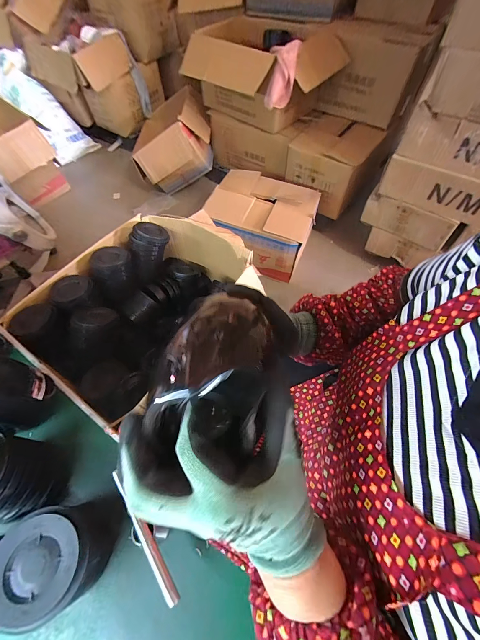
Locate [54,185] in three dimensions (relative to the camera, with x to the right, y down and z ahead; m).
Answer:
(-1.547, -1.121, 2.168)

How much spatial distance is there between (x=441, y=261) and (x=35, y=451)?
72.8cm

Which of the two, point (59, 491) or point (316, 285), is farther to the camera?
point (316, 285)

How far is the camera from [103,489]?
50.0cm

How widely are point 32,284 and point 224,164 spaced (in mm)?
1626

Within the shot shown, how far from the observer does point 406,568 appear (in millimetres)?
185

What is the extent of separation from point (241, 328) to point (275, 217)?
4.211 feet

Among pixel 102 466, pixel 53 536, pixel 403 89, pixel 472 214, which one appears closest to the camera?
pixel 53 536

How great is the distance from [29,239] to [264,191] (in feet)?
4.10

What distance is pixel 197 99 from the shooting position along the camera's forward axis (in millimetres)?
1789

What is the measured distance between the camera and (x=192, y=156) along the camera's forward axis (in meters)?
1.95

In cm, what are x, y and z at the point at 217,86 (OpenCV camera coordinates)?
(-14.5, -148.1, 164.9)

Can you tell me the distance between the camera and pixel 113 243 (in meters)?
0.91

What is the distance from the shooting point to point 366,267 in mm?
1771

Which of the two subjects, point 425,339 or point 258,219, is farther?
point 258,219

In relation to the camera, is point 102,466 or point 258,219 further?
point 258,219

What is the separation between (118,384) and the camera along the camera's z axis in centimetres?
71.8

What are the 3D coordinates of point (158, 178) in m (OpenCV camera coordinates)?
(-0.649, -1.130, 2.076)

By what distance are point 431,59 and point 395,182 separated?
34.59 inches

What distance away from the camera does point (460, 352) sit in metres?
0.22

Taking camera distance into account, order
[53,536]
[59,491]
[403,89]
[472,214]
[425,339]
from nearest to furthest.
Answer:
1. [425,339]
2. [53,536]
3. [59,491]
4. [472,214]
5. [403,89]

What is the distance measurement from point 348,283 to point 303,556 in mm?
1777

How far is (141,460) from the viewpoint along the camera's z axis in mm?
174
